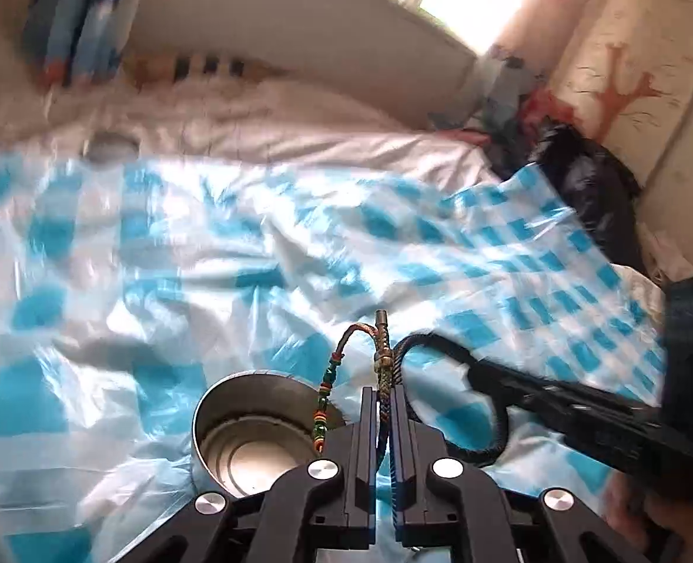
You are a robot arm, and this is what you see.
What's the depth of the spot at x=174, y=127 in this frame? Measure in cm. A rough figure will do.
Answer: It's roughly 55 centimeters from the lens.
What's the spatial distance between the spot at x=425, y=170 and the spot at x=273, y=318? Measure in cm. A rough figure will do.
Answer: I get 60 centimeters.
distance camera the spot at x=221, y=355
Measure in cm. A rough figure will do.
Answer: Around 27 centimeters.
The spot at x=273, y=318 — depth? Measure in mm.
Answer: I'd estimate 326 millimeters.
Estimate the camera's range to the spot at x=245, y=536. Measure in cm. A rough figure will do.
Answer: It's about 6 centimeters away.
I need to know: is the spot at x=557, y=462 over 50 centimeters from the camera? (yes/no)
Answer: no
